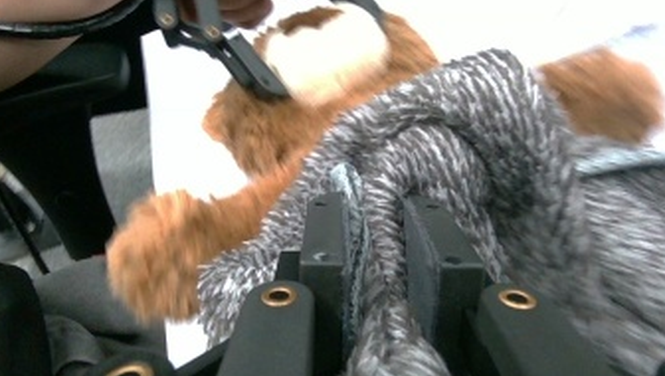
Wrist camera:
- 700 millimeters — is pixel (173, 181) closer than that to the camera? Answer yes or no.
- yes
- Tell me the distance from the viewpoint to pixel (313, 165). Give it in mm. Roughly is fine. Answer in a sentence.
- I'd say 128 millimeters.
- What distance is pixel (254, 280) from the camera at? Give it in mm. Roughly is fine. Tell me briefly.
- Roughly 105 millimeters.
